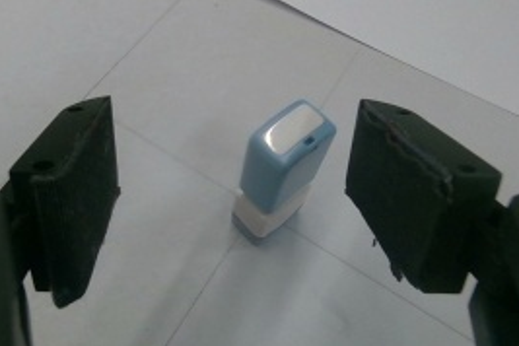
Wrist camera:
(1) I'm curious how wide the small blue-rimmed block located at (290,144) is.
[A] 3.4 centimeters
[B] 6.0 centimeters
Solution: [A]
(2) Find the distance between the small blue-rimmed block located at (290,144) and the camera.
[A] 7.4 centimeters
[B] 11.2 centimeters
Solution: [B]
